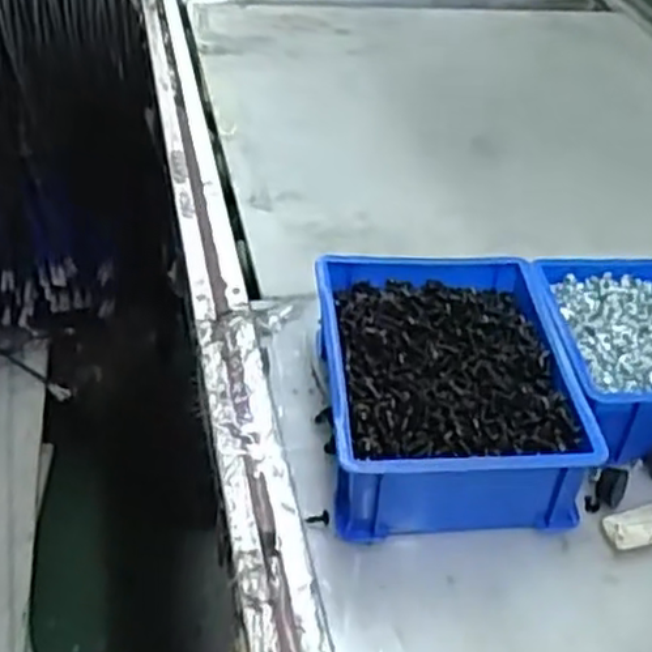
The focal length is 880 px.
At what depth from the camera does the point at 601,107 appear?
0.899 metres

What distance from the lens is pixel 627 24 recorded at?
3.838 feet

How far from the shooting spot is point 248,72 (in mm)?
959

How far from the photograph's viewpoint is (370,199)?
0.867m

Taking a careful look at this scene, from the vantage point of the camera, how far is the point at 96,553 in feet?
4.306

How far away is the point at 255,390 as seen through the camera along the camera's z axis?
0.584 m

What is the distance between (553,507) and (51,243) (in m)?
0.801

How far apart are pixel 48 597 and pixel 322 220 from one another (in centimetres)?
79.7

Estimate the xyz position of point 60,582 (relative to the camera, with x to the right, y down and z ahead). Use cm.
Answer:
(-36.7, 36.3, 127.8)

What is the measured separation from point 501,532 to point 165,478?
921mm

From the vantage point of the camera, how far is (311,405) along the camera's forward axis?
22.53 inches

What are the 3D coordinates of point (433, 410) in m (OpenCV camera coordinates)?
(0.060, 0.047, 0.477)

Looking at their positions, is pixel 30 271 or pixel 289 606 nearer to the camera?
pixel 289 606

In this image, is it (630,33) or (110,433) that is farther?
(110,433)

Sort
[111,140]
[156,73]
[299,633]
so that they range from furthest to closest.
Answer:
[111,140], [156,73], [299,633]

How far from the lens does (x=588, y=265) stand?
1.967ft

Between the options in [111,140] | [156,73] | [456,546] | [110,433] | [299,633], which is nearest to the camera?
[299,633]

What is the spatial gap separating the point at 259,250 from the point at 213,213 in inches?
2.32

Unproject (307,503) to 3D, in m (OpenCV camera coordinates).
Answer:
(-0.009, 0.102, 0.503)

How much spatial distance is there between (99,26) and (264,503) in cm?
75.5

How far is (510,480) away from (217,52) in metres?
0.680

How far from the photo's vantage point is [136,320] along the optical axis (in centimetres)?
132.2

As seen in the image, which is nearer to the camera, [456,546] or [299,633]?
[299,633]
